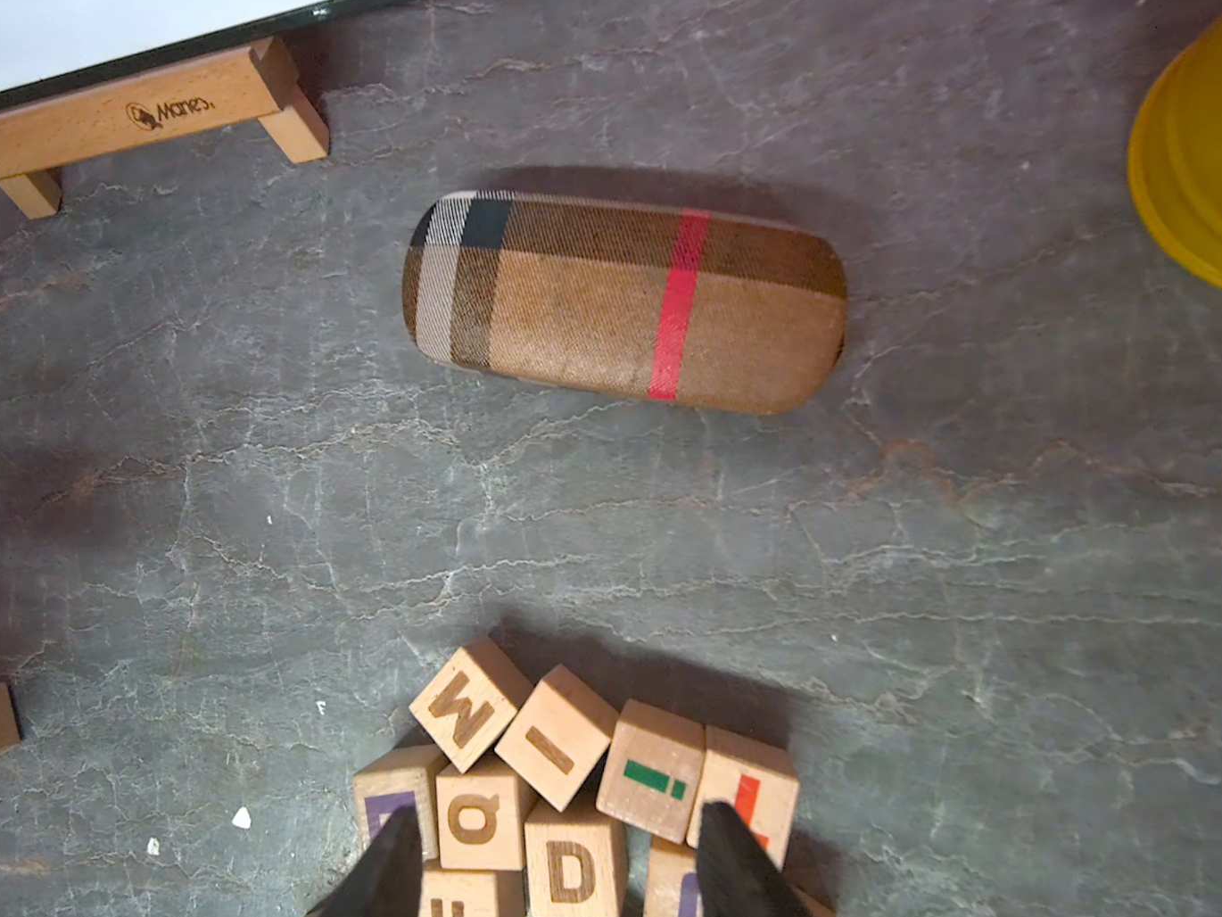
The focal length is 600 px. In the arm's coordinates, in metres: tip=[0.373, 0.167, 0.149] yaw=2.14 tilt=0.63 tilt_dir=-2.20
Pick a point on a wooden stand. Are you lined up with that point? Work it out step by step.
Wooden stand: pixel (96, 119)
Going straight down, the gripper lands at: (647, 703)
Gap right in the image ≈ -0.213 m
Gap up in the image ≈ 0.210 m
Image right, in the arm's axes = (cos(yaw), sin(yaw)) = (cos(2.14), sin(2.14)) = (-0.539, 0.842)
Image up, in the arm's axes = (-sin(yaw), cos(yaw)) = (-0.842, -0.539)
Move = gap right * image right + gap up * image up = -0.213 * (-0.539, 0.842) + 0.210 * (-0.842, -0.539) = (-0.062, -0.293) m
Goal = tip + move = (0.373, 0.167) + (-0.062, -0.293) = (0.311, -0.126) m
Length of the move = sqrt((-0.062)^2 + (-0.293)^2) = 0.299 m
Lined up (within 0.02 m)? 0.299 >= 0.02, so no
